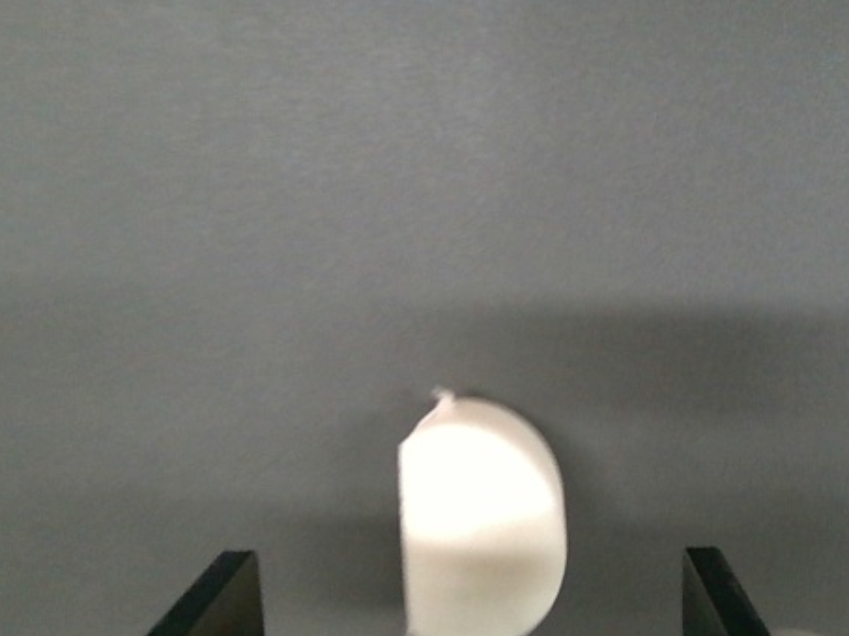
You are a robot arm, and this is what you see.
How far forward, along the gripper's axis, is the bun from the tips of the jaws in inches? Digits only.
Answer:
0.8
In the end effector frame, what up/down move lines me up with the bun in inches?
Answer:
up: 0.2
